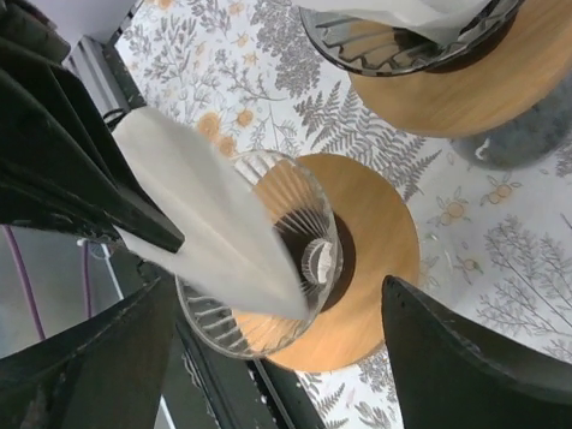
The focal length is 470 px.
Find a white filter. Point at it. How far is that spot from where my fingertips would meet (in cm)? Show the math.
Where the fingertips would meet: at (275, 290), depth ~ 14.9 cm
White filter: at (232, 256), depth ~ 18.8 cm
Forward = object depth - fingertip depth = 18.8 - 14.9 = 3.9 cm
Right of the fingertips ~ -1.8 cm
Down from the fingertips ~ -0.8 cm
Straight-line distance = sqrt(forward**2 + right**2 + down**2) = sqrt(3.9**2 + (-1.8)**2 + (-0.8)**2) = 4.4 cm
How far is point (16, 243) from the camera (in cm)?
76.8
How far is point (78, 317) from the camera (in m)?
0.632
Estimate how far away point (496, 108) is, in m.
0.213
